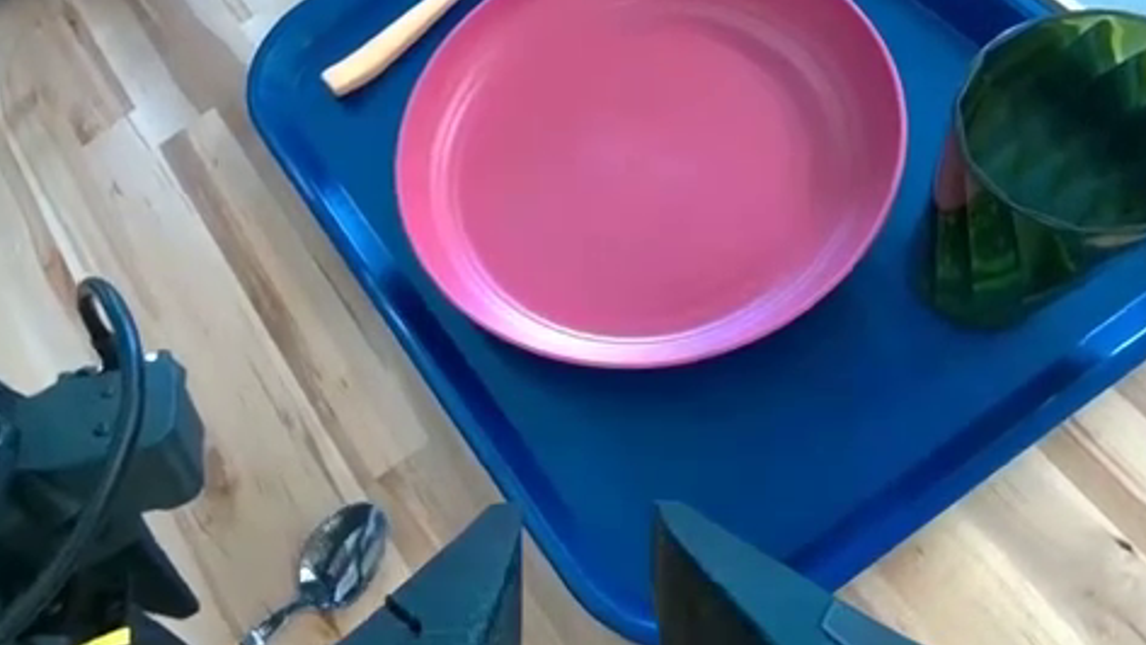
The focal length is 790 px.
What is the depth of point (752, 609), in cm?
7.3
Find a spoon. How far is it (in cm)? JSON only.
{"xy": [345, 544], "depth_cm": 39.2}
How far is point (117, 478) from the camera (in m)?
0.256
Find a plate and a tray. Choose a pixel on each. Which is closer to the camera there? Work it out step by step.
Plate: at (652, 141), depth ≈ 42.1 cm
Tray: at (820, 435), depth ≈ 36.6 cm
Compare the depths: 36.6 < 42.1
Closer: tray
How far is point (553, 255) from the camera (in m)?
0.411
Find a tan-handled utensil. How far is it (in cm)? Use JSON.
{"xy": [350, 73], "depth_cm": 47.3}
